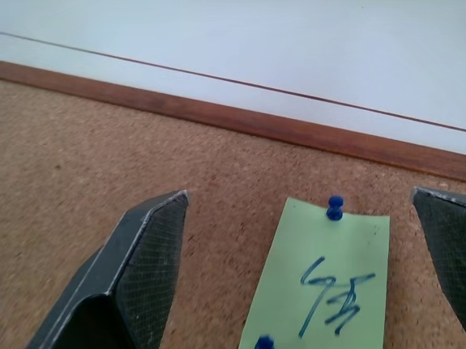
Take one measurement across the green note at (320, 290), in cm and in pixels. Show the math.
Real size ≈ 5.4 cm
Edge pixels: (257, 286), (385, 295)
Size in pixels = √((385 - 257)² + (295 - 286)²) = 128 px
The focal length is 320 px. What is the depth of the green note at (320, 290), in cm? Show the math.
Depth = focal length · real size / size in pixels = 320 · 5.4 / 128 = 13.5 cm
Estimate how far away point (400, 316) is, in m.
0.129
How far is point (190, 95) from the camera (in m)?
0.223
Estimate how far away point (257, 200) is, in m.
0.166
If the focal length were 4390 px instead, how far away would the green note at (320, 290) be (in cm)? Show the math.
Depth = focal length · real size / size in pixels = 4390 · 5.4 / 128 = 185.2 cm
